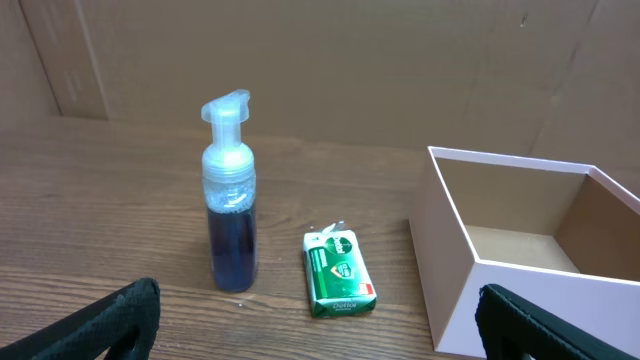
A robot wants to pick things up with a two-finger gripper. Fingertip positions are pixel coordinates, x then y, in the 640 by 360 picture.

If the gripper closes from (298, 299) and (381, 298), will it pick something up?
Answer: Yes

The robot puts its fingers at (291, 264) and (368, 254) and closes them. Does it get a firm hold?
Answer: Yes

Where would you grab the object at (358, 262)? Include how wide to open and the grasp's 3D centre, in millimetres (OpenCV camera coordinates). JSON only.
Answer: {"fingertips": [[294, 276], [370, 271]], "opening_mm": 77, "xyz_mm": [12, 92, 322]}

